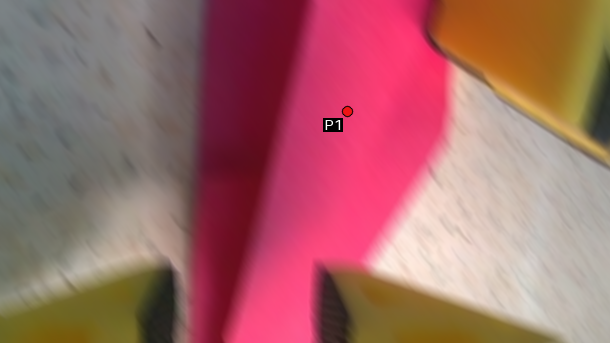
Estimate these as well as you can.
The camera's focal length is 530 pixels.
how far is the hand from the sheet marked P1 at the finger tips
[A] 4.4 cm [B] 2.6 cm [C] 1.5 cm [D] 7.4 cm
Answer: [A] 4.4 cm
